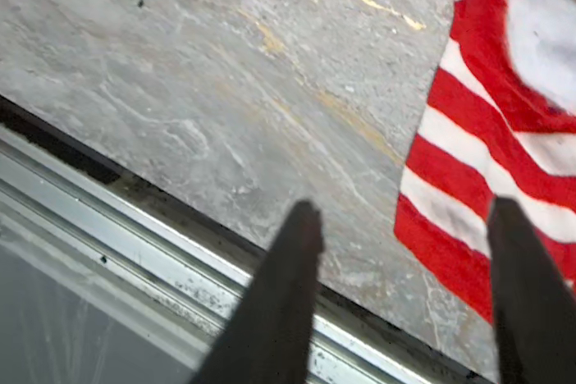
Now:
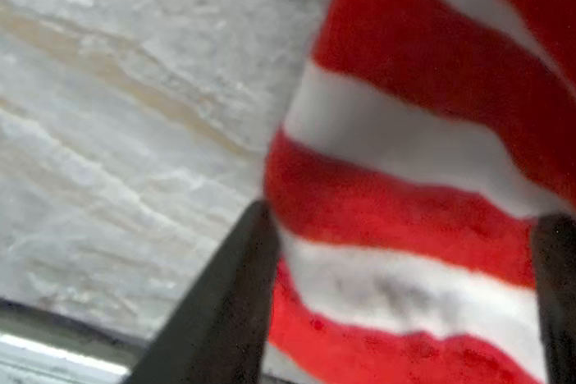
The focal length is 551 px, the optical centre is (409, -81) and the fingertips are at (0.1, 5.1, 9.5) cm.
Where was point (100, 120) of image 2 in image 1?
[346, 142]
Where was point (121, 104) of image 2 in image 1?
[356, 135]
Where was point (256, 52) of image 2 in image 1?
[405, 111]
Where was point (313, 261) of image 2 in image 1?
[423, 191]
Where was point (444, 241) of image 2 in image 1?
[470, 196]
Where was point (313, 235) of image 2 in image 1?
[424, 179]
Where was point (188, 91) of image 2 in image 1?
[381, 129]
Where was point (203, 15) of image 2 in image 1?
[389, 96]
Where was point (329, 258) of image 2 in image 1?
[430, 191]
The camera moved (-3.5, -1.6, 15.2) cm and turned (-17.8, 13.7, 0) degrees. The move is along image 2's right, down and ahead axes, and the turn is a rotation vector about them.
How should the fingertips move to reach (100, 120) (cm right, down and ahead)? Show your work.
In image 1: (346, 142)
Lens distortion: small, but non-square pixels can throw off triangulation
Depth: about 9.1 cm
Right of the camera: about -5.1 cm
Down from the camera: about 3.1 cm
From the fingertips = (right, down, depth) - fingertips = (-5.1, 3.1, 9.1) - (0.1, 5.1, 9.5) = (-5.2, -2.0, -0.4) cm
Would the fingertips close on that exact spot? no
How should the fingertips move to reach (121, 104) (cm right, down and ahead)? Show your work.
In image 1: (356, 135)
Lens distortion: small, but non-square pixels can throw off triangulation
Depth: about 8.8 cm
Right of the camera: about -4.6 cm
Down from the camera: about 2.8 cm
From the fingertips = (right, down, depth) - fingertips = (-4.6, 2.8, 8.8) - (0.1, 5.1, 9.5) = (-4.7, -2.3, -0.7) cm
Would the fingertips close on that exact spot? no
